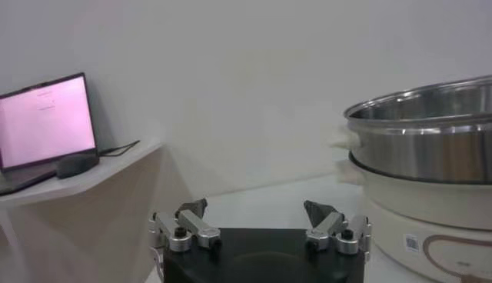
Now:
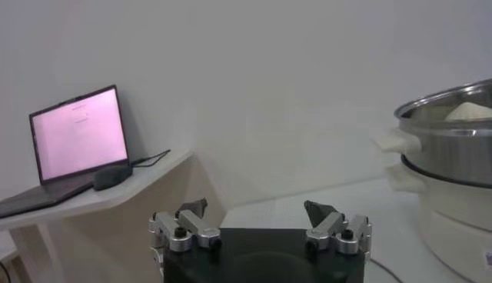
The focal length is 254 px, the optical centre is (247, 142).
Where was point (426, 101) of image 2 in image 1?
[373, 103]
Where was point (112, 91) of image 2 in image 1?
[81, 78]
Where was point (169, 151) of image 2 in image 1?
[138, 141]
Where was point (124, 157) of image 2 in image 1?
[92, 146]
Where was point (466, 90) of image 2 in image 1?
[405, 95]
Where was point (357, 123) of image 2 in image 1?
[320, 120]
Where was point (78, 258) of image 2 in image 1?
[41, 248]
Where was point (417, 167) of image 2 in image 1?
[358, 162]
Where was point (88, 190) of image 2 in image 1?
[51, 178]
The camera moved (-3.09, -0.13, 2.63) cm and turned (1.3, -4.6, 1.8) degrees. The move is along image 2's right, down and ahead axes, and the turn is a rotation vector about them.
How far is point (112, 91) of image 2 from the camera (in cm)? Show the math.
In image 1: (81, 78)
Lens distortion: small
Corrected for the turn = (81, 78) rotated by (-1.3, 4.6, -1.8) degrees = (108, 92)
Disparity in x = 108 - 112 = -4 px, too small to triangulate
Estimated depth ≈ 75.7 cm
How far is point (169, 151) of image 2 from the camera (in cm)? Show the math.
In image 1: (138, 141)
Lens distortion: small
Corrected for the turn = (138, 141) rotated by (-1.3, 4.6, -1.8) degrees = (161, 150)
Disparity in x = 161 - 169 = -8 px, too small to triangulate
Estimated depth ≈ 78.2 cm
